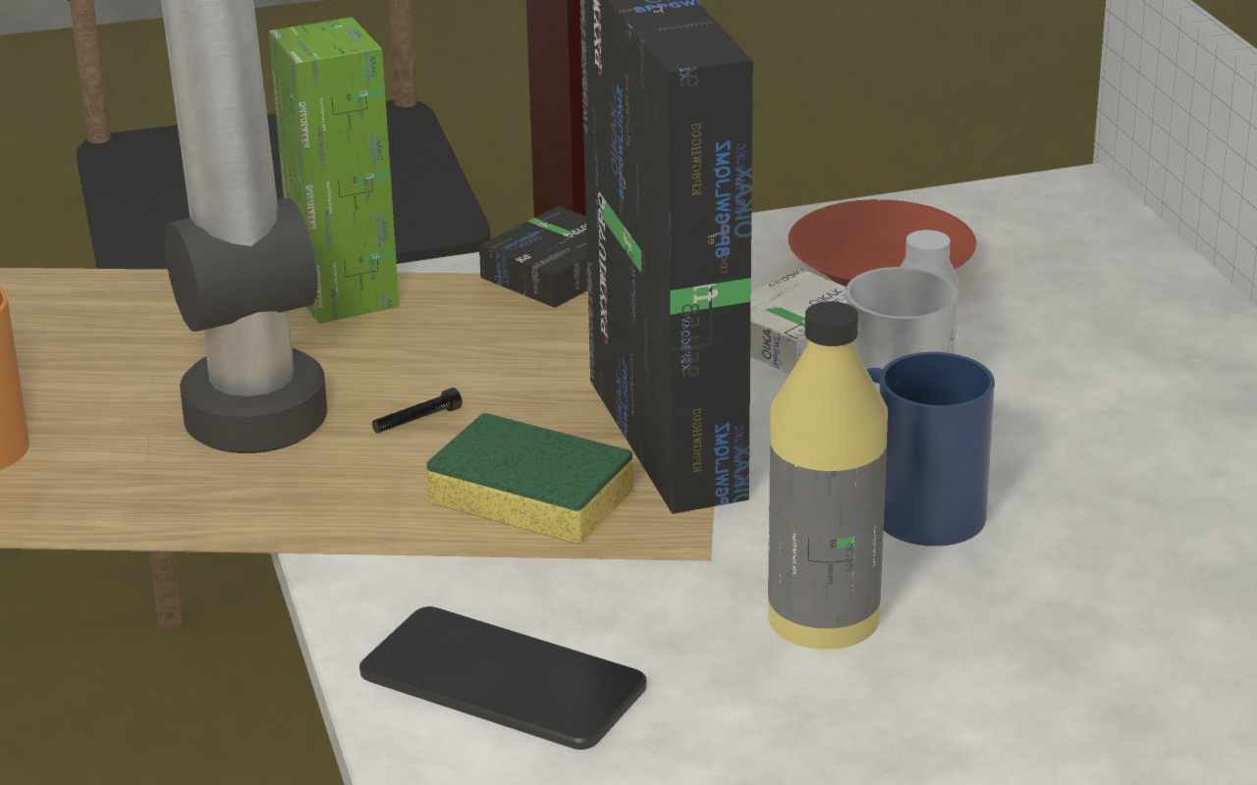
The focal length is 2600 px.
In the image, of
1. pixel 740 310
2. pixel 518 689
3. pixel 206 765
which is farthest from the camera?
pixel 206 765

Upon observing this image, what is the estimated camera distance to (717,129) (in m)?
1.553

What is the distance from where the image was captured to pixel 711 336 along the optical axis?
1.621 m

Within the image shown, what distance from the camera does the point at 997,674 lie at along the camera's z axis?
1.522m

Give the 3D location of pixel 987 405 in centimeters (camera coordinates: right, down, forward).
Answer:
(22.2, 0.8, 160.9)

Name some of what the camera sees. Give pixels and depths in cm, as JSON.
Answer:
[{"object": "mug", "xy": [936, 446], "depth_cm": 160.6}, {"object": "bottle", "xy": [827, 490], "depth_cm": 149.1}]

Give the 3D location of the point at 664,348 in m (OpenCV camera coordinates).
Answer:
(0.022, -0.027, 1.630)

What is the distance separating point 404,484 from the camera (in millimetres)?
1715

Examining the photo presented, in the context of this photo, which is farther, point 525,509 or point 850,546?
point 525,509

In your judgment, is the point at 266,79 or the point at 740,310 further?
the point at 266,79

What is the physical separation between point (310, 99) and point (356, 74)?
0.122 feet

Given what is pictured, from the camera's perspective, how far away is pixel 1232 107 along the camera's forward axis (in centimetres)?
190.3

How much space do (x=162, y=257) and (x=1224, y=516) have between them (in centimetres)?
153.4

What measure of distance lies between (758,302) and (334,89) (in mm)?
337

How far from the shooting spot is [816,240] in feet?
6.535

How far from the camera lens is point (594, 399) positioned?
5.931 ft

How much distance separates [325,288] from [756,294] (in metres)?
0.314

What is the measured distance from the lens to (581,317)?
6.279 ft
